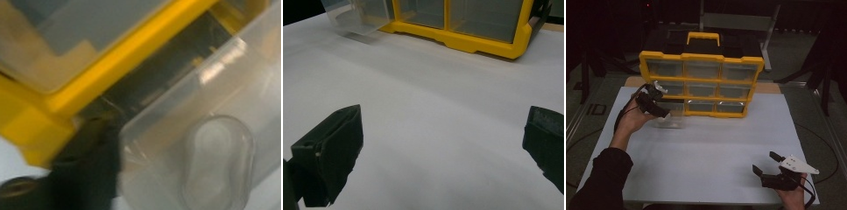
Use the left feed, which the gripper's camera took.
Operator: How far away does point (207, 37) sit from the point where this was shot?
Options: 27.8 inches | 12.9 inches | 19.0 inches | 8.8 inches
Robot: 8.8 inches
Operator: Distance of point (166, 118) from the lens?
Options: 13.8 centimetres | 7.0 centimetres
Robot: 13.8 centimetres
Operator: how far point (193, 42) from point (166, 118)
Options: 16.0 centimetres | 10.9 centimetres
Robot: 10.9 centimetres
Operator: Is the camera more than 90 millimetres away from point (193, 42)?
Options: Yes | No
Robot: Yes
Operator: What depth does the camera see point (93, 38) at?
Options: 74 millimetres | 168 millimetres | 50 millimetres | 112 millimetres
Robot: 112 millimetres
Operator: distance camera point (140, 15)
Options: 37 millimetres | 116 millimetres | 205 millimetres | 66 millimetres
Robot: 116 millimetres
